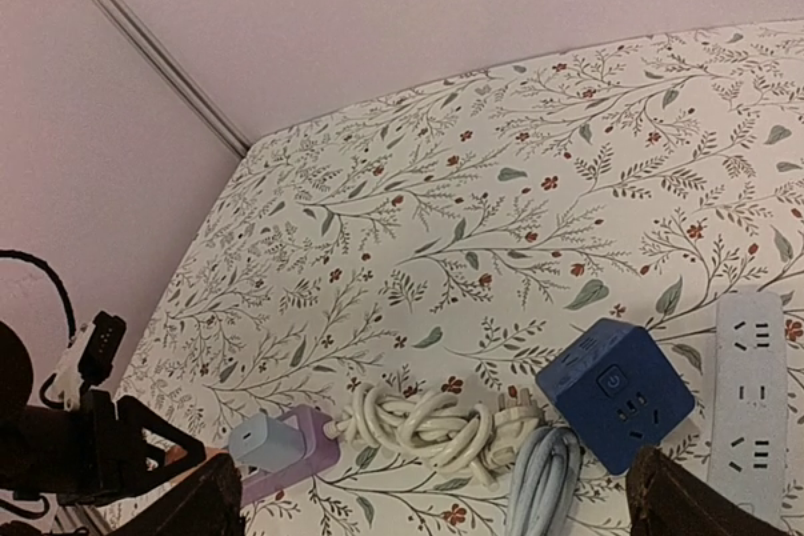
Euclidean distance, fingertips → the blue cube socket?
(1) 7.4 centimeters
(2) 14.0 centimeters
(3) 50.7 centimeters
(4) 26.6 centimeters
(2) 14.0 centimeters
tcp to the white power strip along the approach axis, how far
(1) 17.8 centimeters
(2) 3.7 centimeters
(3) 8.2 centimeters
(3) 8.2 centimeters
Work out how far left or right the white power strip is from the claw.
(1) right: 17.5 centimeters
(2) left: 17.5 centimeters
(1) right: 17.5 centimeters
